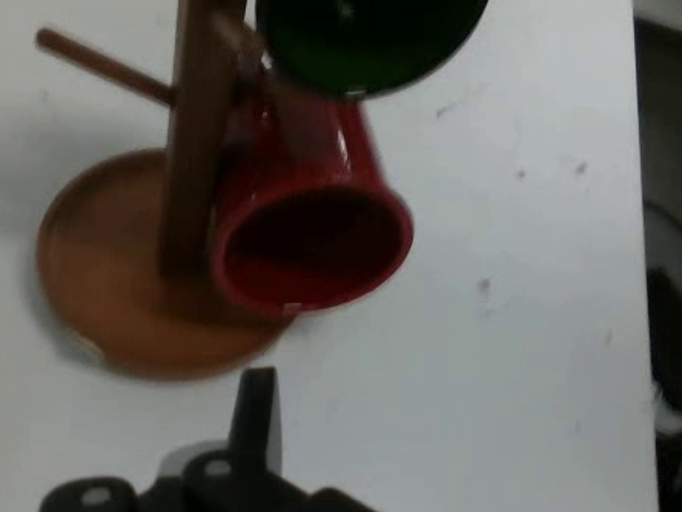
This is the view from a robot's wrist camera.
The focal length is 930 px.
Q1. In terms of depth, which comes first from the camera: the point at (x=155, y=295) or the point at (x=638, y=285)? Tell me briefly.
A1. The point at (x=155, y=295), by the look of it.

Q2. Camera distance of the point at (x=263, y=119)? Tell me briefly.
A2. That's 16.3 inches.

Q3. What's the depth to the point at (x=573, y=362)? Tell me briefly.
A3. The depth is 21.3 inches.

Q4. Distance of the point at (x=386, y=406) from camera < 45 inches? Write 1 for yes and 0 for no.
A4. 1

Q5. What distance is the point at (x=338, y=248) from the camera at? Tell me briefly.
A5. That's 19.0 inches.

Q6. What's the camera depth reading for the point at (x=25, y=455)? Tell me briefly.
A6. It's roughly 17.1 inches from the lens.

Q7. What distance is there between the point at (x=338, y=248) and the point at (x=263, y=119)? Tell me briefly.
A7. Approximately 3.8 inches.

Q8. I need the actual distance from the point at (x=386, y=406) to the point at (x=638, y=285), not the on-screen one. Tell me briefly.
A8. It's about 7.7 inches.

